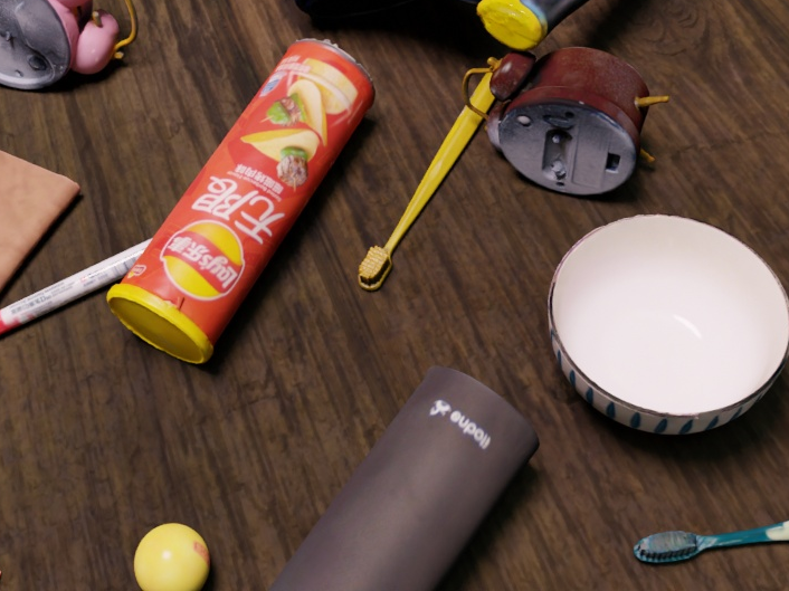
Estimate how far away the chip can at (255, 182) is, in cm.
64.8
